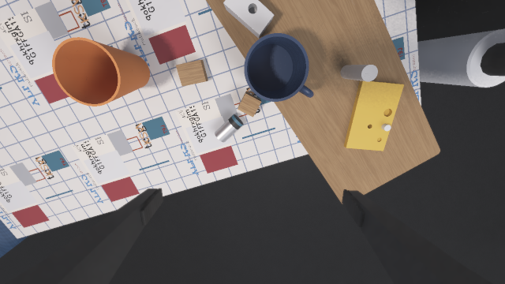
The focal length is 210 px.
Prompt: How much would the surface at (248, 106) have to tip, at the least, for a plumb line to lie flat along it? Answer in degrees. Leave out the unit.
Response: 90

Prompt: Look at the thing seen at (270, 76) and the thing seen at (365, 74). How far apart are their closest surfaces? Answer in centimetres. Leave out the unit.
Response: 6.7

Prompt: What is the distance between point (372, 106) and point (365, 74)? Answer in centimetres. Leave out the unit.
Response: 10.2

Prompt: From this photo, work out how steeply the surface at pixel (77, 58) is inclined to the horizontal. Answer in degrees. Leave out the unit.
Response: 84

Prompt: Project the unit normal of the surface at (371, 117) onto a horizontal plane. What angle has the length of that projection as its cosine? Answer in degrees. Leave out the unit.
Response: 90

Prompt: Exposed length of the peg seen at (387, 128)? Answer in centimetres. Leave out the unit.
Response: 0.9

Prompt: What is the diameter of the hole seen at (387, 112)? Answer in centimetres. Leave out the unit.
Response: 1.5

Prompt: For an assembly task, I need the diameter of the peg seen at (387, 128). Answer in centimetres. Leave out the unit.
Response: 1.2

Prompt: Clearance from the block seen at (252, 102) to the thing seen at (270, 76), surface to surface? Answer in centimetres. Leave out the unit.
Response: 1.2

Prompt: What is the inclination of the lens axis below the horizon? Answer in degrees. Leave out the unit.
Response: 71

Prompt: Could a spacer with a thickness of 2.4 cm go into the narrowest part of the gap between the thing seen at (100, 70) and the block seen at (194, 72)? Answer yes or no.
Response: Yes.

